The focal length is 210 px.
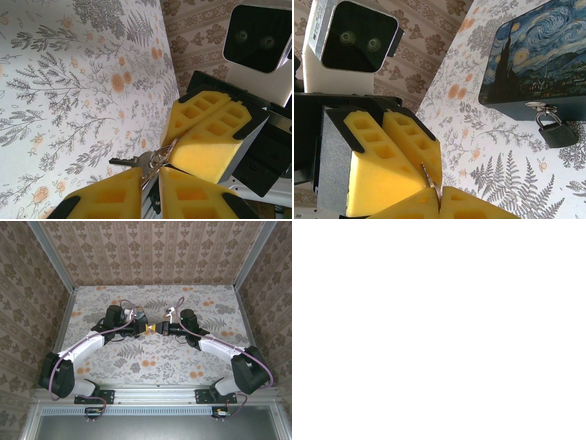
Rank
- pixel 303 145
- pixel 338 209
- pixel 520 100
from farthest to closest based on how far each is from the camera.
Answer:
pixel 520 100, pixel 303 145, pixel 338 209

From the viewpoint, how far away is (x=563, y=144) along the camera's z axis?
0.245 meters

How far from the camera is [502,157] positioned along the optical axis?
0.323 m

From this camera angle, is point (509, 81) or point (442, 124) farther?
point (442, 124)

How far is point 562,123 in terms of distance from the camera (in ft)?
0.782

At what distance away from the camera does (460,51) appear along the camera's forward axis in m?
0.571

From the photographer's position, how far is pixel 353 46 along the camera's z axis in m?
0.131

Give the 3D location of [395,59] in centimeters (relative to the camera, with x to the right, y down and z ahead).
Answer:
(-13.9, -15.4, 66.9)

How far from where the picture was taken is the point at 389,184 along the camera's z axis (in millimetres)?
97

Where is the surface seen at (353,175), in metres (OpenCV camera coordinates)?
(-0.039, 0.030, 0.095)

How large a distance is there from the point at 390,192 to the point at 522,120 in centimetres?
25.9

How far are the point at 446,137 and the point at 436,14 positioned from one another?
416 mm

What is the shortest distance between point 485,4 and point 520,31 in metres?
0.324

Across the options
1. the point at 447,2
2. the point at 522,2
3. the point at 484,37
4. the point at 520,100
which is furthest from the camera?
the point at 447,2

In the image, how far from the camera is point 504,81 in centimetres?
27.2

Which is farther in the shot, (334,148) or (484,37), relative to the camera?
(484,37)

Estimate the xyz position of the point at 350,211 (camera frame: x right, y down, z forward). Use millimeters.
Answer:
(-42, 48, 98)

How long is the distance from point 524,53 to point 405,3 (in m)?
0.491

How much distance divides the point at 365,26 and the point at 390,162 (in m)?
0.082

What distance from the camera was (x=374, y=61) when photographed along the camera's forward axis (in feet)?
0.486

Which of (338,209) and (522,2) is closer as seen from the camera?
(338,209)

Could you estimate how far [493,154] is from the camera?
1.119 ft
